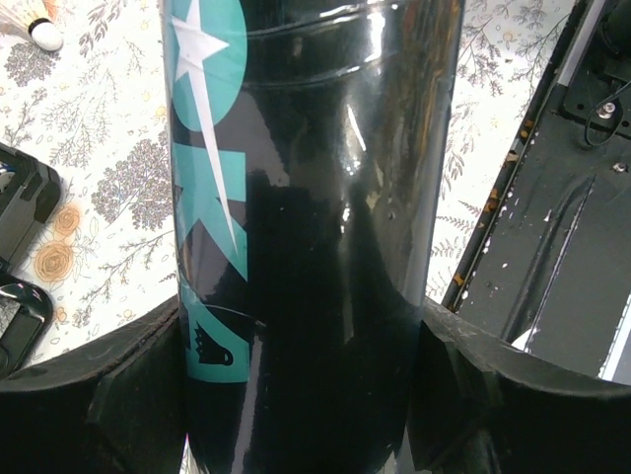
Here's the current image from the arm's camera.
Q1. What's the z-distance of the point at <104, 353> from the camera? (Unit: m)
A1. 0.08 metres

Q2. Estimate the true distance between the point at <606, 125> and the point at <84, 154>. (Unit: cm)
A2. 50 centimetres

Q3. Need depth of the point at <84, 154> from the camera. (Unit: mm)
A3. 421 millimetres

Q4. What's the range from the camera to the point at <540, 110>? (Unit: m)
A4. 0.40 metres

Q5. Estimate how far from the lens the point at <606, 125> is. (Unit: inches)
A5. 15 inches

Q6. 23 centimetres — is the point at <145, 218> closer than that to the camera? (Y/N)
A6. N

